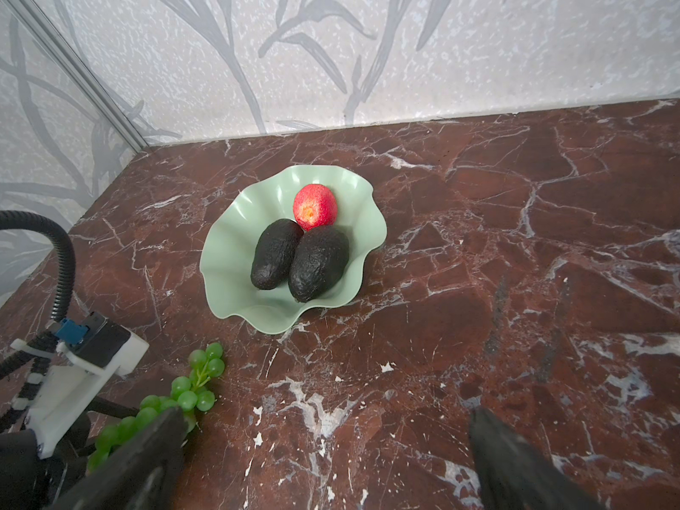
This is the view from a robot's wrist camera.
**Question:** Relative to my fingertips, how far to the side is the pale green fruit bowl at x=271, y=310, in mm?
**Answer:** Left by 54 millimetres.

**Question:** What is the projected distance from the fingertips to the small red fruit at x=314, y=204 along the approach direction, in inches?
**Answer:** 10.9 inches.

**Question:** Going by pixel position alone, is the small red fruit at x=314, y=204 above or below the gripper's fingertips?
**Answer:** Above.

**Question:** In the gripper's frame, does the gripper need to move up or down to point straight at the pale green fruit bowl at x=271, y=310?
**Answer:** Down.

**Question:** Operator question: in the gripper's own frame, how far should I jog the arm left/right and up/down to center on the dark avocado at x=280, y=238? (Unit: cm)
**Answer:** Left by 4.7 centimetres, down by 5.0 centimetres.

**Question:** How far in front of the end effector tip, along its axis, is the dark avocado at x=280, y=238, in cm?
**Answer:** 25.9 centimetres.

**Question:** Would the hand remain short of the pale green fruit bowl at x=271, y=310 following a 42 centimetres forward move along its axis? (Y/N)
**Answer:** N.

